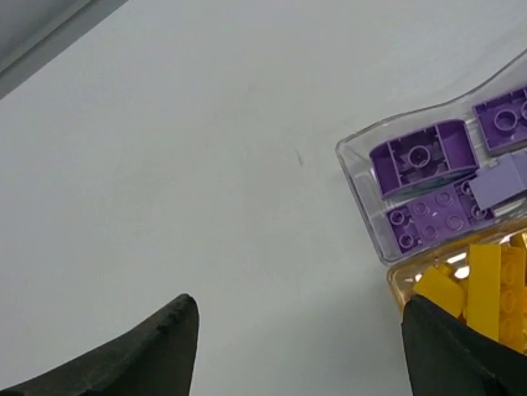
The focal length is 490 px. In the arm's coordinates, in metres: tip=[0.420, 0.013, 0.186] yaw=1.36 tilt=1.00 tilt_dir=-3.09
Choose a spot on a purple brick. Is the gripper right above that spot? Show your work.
Purple brick: at (516, 174)
Where the gripper would land: (392, 294)
Offset right in the picture ≈ 0.067 m
Offset up in the picture ≈ 0.065 m
Picture right, in the arm's axes = (cos(yaw), sin(yaw)) = (cos(1.36), sin(1.36)) = (0.209, 0.978)
Picture up, in the arm's axes = (-sin(yaw), cos(yaw)) = (-0.978, 0.209)
Move = offset right · picture right + offset up · picture up = 0.067 · (0.209, 0.978) + 0.065 · (-0.978, 0.209) = (-0.050, 0.079) m
Target = tip + move = (0.420, 0.013) + (-0.050, 0.079) = (0.370, 0.092) m
Length of the move = √((-0.050)² + 0.079²) = 0.093 m
Lined up (within 0.02 m)? 0.093 ≥ 0.02, so no
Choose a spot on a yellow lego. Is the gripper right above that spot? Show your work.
Yellow lego: at (437, 283)
Where the gripper would land: (392, 294)
Offset right in the picture ≈ 0.020 m
Offset up in the picture ≈ 0.005 m
Picture right, in the arm's axes = (cos(yaw), sin(yaw)) = (cos(1.36), sin(1.36)) = (0.209, 0.978)
Picture up, in the arm's axes = (-sin(yaw), cos(yaw)) = (-0.978, 0.209)
Move = offset right · picture right + offset up · picture up = 0.020 · (0.209, 0.978) + 0.005 · (-0.978, 0.209) = (-0.001, 0.021) m
Target = tip + move = (0.420, 0.013) + (-0.001, 0.021) = (0.419, 0.034) m
Length of the move = √((-0.001)² + 0.021²) = 0.021 m
Lined up (within 0.02 m)? 0.021 ≥ 0.02, so no
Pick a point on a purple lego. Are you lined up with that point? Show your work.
Purple lego: at (521, 116)
Where the gripper would land: (392, 294)
Offset right in the picture ≈ 0.073 m
Offset up in the picture ≈ 0.107 m
Picture right, in the arm's axes = (cos(yaw), sin(yaw)) = (cos(1.36), sin(1.36)) = (0.209, 0.978)
Picture up, in the arm's axes = (-sin(yaw), cos(yaw)) = (-0.978, 0.209)
Move = offset right · picture right + offset up · picture up = 0.073 · (0.209, 0.978) + 0.107 · (-0.978, 0.209) = (-0.089, 0.094) m
Target = tip + move = (0.420, 0.013) + (-0.089, 0.094) = (0.331, 0.107) m
Length of the move = √((-0.089)² + 0.094²) = 0.129 m
Lined up (within 0.02 m)? 0.129 ≥ 0.02, so no
